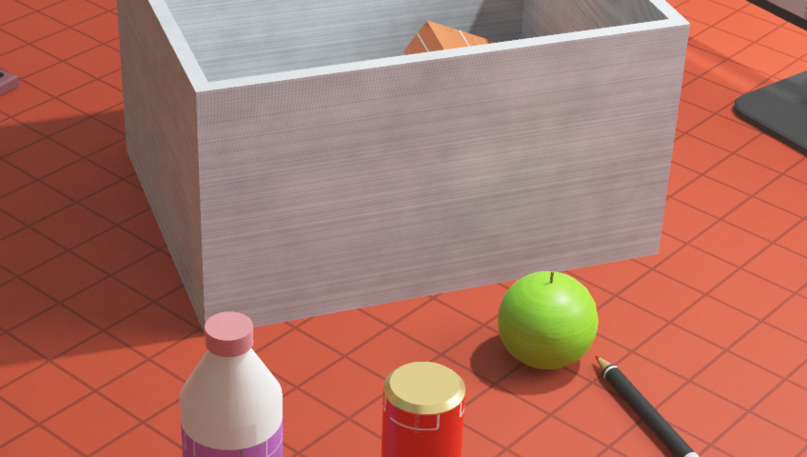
1. camera distance: the surface at column 779, row 10 less than the bottle at column 230, row 396? True or false?
false
2. Which is further into the scene, the surface at column 251, row 326 or the surface at column 558, row 131? Reply in plain English.
The surface at column 558, row 131 sits farther back.
3. How far is it from the surface at column 486, row 28 over to the surface at column 497, row 188? Round it. Reply in plain English.
My estimate is 31 cm.
4. What's the z-distance of the surface at column 486, row 28 from the camera? Round it. Reply in plain English.
Depth: 164 cm.
5. Report the depth value at the surface at column 41, row 40. Round it. Reply in plain English.
Somewhere near 177 cm.
6. How far apart, point to point, are the bottle at column 230, row 396 and the surface at column 558, row 131? Round it. Reply in plain English.
Approximately 42 cm.
